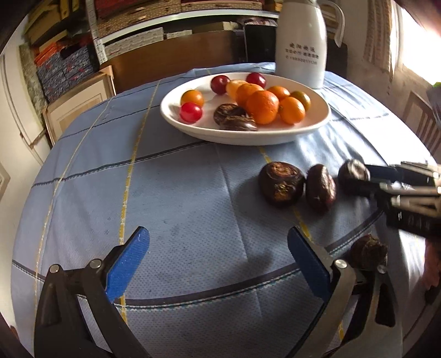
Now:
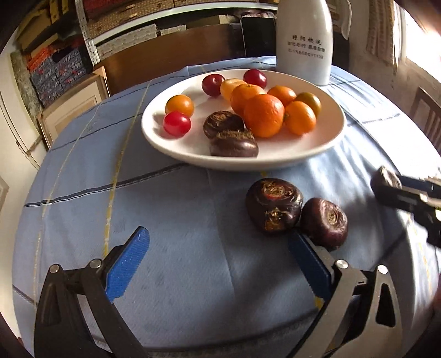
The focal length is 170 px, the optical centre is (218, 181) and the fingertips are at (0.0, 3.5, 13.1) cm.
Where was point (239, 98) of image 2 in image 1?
[242, 94]
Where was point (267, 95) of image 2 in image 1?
[265, 91]
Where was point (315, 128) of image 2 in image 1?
[304, 118]
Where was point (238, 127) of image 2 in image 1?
[242, 113]
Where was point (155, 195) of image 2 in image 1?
[172, 167]
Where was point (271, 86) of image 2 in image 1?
[269, 86]
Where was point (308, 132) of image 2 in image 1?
[298, 122]
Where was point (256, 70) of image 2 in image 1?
[257, 73]
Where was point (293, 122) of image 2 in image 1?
[286, 113]
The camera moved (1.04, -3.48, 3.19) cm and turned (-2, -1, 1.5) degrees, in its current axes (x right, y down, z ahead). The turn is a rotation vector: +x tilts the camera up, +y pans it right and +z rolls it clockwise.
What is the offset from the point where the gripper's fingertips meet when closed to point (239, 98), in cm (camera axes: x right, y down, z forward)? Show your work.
In image 1: (242, 94)
Lens distortion: too large to triangulate
Depth ≈ 17.6 cm
Right of the camera ≈ 2.4 cm
Down from the camera ≈ -9.4 cm
From the fingertips = (right, down, depth) − fingertips = (2.4, -9.4, 17.6) − (0.0, 3.5, 13.1) = (2.4, -12.9, 4.5) cm
Between the fingers? no
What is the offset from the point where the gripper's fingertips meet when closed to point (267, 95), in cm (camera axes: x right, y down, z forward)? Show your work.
In image 1: (265, 91)
Lens distortion: too large to triangulate
Depth ≈ 14.5 cm
Right of the camera ≈ 4.8 cm
Down from the camera ≈ -8.4 cm
From the fingertips = (right, down, depth) − fingertips = (4.8, -8.4, 14.5) − (0.0, 3.5, 13.1) = (4.8, -11.9, 1.4) cm
Between the fingers? no
